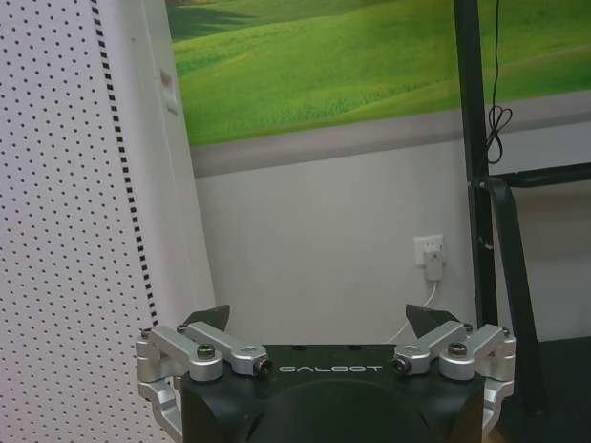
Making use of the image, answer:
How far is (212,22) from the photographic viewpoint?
0.993 m

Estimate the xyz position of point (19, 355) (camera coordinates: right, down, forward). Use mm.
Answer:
(-399, 194, 540)

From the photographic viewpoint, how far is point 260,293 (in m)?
1.086

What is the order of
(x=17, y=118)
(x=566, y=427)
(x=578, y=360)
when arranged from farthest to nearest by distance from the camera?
(x=578, y=360), (x=566, y=427), (x=17, y=118)

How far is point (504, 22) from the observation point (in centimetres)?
98.7

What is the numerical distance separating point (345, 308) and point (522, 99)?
759 mm

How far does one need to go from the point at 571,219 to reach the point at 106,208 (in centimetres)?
117.8

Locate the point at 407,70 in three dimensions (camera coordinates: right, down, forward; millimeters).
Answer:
(300, -407, 1005)

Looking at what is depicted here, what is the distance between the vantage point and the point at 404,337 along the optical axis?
1.099 m

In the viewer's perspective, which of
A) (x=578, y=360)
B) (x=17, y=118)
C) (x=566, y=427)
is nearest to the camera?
(x=17, y=118)

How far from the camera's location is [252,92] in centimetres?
101.4

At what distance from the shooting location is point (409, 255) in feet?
3.506

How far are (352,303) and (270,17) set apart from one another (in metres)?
0.816

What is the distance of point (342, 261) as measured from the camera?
42.18 inches

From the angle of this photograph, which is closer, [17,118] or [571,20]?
[17,118]

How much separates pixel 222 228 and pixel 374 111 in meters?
0.529

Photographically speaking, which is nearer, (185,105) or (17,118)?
(17,118)

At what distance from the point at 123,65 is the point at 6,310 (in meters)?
0.383

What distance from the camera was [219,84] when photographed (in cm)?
101.2

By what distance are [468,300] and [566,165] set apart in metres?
0.464

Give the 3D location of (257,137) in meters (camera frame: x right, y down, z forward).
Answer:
(-0.104, -0.230, 1.029)

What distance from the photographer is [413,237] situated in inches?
41.81

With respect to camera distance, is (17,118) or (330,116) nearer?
(17,118)
